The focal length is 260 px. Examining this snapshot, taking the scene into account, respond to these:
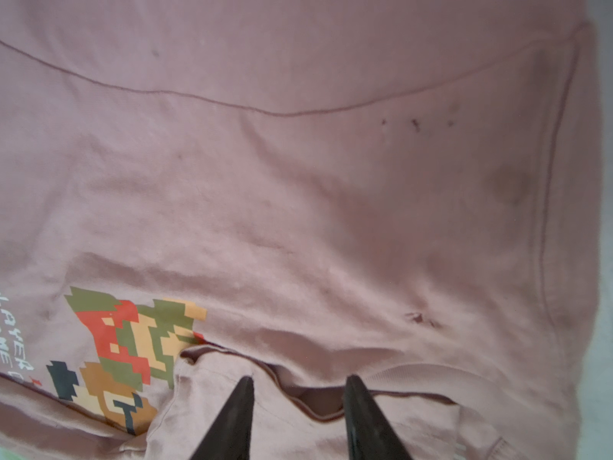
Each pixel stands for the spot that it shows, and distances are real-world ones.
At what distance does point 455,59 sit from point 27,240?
24.9 cm

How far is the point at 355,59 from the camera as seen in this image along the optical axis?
4.03 inches

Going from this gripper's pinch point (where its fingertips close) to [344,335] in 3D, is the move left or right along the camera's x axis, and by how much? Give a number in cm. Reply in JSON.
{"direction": "right", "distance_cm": 2.4}

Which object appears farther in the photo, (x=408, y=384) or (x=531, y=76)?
(x=408, y=384)

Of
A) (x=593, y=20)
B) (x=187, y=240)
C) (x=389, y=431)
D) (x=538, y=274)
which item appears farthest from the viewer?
(x=187, y=240)

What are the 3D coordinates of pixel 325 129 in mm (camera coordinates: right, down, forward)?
(8, -39, 111)

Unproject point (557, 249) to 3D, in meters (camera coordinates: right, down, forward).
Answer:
(0.104, 0.008, 0.109)

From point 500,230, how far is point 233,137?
0.122 meters

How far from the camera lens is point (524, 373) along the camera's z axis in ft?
0.418

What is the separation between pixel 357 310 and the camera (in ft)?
0.440

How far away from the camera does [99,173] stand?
136mm

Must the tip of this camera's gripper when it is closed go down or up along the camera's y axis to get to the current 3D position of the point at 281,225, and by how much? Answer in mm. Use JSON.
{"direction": "up", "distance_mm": 56}

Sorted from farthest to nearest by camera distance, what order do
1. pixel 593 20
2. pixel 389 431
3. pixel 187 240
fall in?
pixel 187 240
pixel 593 20
pixel 389 431

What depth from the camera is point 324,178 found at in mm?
117

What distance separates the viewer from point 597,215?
0.338 ft

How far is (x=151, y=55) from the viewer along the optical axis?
0.375ft

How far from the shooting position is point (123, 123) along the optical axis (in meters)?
0.126

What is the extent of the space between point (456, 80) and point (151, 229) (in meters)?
0.155

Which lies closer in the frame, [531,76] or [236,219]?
[531,76]

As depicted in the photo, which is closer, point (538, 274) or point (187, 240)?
point (538, 274)

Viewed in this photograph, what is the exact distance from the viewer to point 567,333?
0.118m

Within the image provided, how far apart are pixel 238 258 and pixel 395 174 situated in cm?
8.6

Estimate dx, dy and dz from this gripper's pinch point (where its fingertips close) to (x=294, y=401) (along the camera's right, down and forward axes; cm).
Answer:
(-0.4, 4.4, 6.1)

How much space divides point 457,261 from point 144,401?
234 mm

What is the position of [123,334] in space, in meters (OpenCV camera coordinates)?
(-0.125, 0.066, 0.170)

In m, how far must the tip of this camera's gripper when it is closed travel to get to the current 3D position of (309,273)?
0.052

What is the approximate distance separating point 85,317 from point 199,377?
89 millimetres
